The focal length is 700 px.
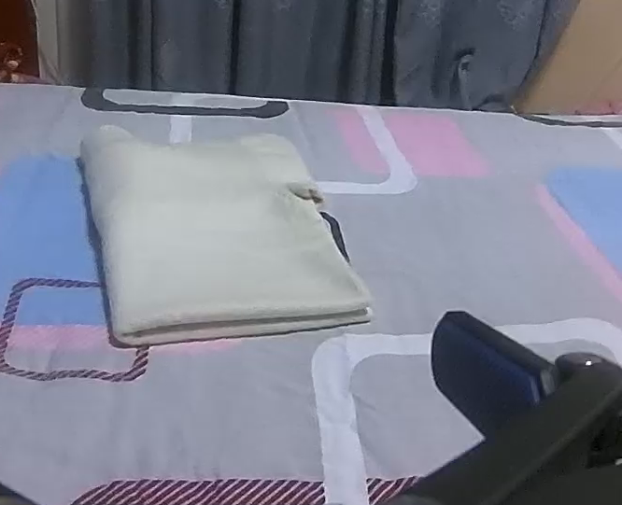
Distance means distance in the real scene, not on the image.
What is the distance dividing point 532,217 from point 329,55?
1.17 m

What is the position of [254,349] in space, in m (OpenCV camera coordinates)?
(-0.038, 0.068, 0.480)

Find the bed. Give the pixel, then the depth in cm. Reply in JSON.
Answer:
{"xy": [460, 255], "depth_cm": 60.4}

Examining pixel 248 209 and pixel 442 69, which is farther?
pixel 442 69

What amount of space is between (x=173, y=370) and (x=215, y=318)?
0.05 meters

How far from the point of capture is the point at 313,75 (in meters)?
1.75

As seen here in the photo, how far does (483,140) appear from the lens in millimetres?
819

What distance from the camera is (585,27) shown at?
1.73 meters

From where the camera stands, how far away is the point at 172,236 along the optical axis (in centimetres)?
53.2

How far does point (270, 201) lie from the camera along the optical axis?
0.60m

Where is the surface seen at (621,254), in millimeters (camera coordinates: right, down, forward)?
(302, 10, 626)

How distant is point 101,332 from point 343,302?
0.18 meters

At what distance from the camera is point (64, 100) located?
0.80 metres

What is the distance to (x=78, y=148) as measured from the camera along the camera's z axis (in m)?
0.70

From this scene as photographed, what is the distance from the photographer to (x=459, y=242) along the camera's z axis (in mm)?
623

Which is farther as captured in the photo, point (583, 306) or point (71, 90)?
point (71, 90)

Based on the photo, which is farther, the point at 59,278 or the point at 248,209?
the point at 248,209

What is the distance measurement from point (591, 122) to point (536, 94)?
0.97 m
